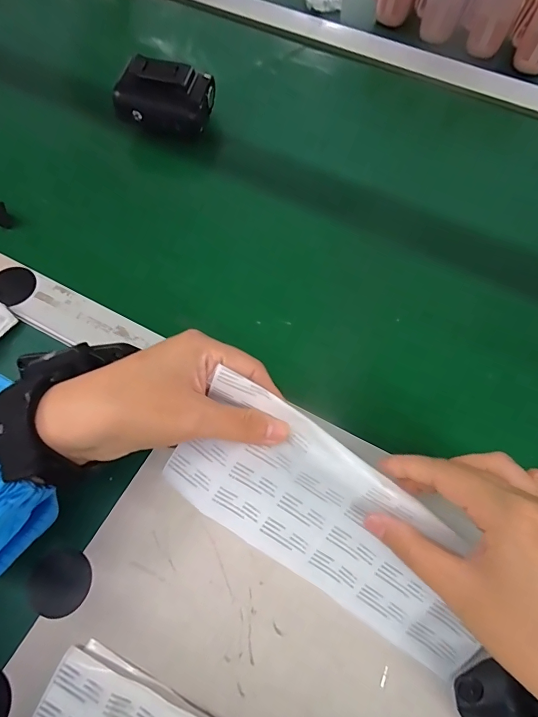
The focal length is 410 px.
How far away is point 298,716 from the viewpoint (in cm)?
22.7

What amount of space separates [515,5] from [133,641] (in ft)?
2.17

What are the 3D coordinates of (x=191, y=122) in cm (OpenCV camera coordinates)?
(-7.5, -22.7, 39.2)

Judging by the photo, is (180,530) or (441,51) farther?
(441,51)

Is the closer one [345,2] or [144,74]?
[144,74]

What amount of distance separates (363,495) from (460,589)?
0.191 ft

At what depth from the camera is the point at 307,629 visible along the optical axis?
243 mm

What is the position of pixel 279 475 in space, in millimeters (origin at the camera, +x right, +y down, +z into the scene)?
(6, 65, 229)

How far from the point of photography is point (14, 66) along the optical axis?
0.61m

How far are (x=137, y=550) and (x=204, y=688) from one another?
8.6 centimetres

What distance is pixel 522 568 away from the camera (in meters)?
0.16

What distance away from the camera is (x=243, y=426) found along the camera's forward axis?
20.8 cm

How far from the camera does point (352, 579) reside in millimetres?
229

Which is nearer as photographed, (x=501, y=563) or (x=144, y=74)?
(x=501, y=563)

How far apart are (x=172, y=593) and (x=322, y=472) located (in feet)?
0.41

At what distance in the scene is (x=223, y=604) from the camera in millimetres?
249

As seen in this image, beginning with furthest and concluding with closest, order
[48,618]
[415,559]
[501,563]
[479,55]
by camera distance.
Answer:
[479,55] > [48,618] > [415,559] > [501,563]

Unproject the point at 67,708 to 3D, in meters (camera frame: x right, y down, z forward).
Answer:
(-0.109, 0.189, 0.220)

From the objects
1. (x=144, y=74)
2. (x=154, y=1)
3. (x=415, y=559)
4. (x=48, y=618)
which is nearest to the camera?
(x=415, y=559)

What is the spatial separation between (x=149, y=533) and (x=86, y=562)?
0.135 ft

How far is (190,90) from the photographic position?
0.39 meters

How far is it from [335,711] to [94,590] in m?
0.16

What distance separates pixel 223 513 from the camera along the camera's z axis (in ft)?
0.77
